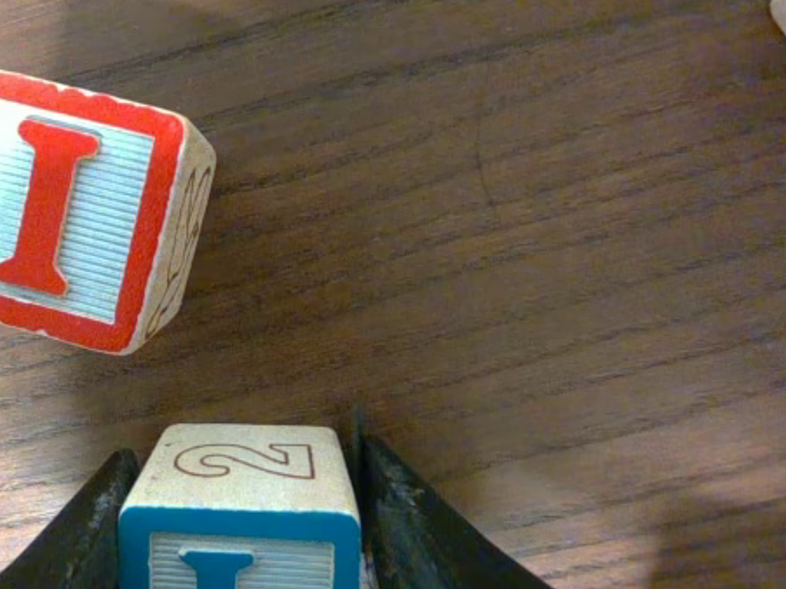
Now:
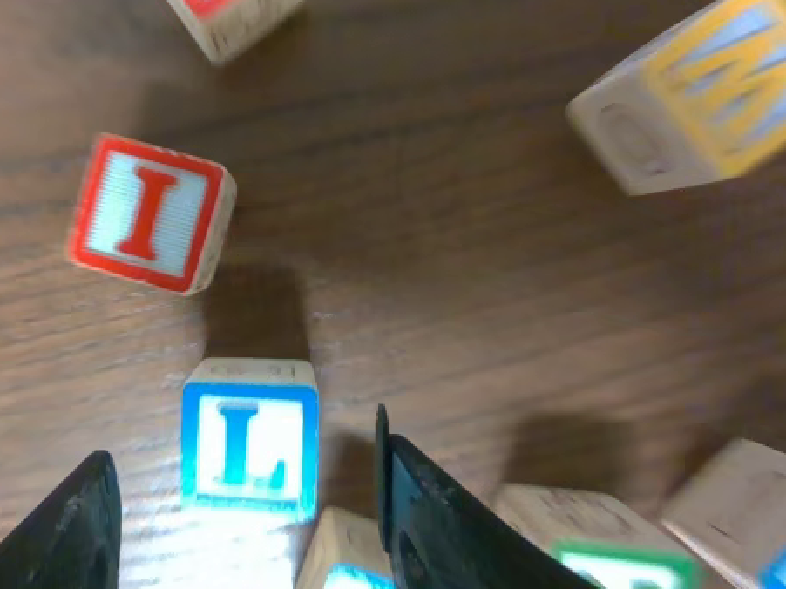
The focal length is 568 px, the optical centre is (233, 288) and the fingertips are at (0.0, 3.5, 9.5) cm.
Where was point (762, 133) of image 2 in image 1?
out of view
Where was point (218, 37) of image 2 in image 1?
out of view
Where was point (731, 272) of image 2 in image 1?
out of view
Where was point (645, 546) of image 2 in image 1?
out of view
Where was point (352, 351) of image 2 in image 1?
[404, 411]
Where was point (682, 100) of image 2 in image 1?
out of view
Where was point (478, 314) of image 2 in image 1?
[606, 348]
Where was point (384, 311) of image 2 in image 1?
[455, 346]
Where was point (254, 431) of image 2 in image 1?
out of view
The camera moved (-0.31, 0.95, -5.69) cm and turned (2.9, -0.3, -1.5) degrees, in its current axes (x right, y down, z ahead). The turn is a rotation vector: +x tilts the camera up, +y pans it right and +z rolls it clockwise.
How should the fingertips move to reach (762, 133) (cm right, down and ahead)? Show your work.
Same point in image 1: out of view, so can't triangulate
Depth ≈ 11.1 cm
Right of the camera ≈ 10.5 cm
Down from the camera ≈ -3.1 cm
From the fingertips = (right, down, depth) − fingertips = (10.5, -3.1, 11.1) − (0.0, 3.5, 9.5) = (10.5, -6.6, 1.6) cm
Between the fingers? no
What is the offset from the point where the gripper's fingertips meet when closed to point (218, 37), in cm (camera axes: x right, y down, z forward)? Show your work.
Same point in image 1: out of view, so can't triangulate
Depth ≈ 13.3 cm
Right of the camera = (x − centre x) × depth / focal length = (218 − 233) × 13.3 / 568 = -0.4 cm
Down from the camera = (y − centre y) × depth / focal length = (37 − 288) × 13.3 / 568 = -5.9 cm
From the fingertips = (right, down, depth) − fingertips = (-0.4, -5.9, 13.3) − (0.0, 3.5, 9.5) = (-0.4, -9.4, 3.8) cm
Between the fingers? no
